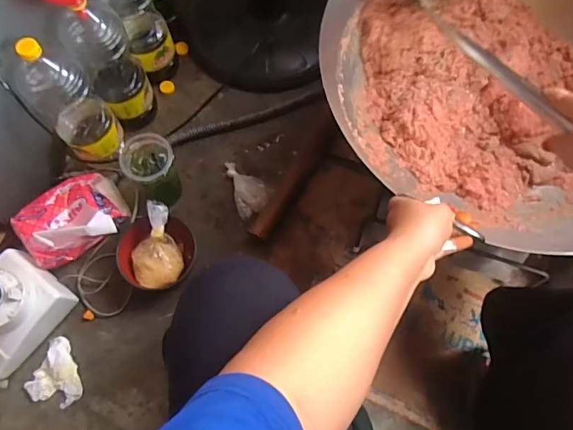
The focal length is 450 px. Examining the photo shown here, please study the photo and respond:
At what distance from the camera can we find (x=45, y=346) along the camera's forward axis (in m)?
0.82

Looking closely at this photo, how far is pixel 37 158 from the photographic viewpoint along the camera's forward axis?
0.89 metres

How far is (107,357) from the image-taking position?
82.3 centimetres

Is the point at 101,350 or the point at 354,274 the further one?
the point at 101,350

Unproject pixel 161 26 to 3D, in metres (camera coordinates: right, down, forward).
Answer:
(-0.256, -0.385, 0.958)

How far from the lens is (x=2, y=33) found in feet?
2.38

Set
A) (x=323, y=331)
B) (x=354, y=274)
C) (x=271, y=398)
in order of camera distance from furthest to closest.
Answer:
(x=354, y=274), (x=323, y=331), (x=271, y=398)

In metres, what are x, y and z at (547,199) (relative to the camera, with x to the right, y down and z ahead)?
(0.418, -0.023, 0.719)

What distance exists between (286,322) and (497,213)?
50.4 centimetres

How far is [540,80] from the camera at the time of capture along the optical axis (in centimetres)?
76.6

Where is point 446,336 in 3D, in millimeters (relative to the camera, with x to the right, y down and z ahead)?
(298, 229, 825)

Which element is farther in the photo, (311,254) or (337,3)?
(311,254)

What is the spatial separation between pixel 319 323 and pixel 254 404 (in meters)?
0.08

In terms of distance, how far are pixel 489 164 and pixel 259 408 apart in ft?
2.03

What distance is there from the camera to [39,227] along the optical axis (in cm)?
82.4

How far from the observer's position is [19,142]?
82.8 cm

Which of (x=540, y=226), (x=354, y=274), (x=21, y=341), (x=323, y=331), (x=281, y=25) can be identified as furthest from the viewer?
(x=281, y=25)

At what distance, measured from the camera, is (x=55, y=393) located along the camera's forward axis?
798 mm

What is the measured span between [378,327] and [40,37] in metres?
0.75

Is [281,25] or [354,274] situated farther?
[281,25]

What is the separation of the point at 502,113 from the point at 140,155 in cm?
62.7

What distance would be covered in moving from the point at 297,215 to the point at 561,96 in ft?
1.77

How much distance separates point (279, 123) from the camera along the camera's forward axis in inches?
38.91
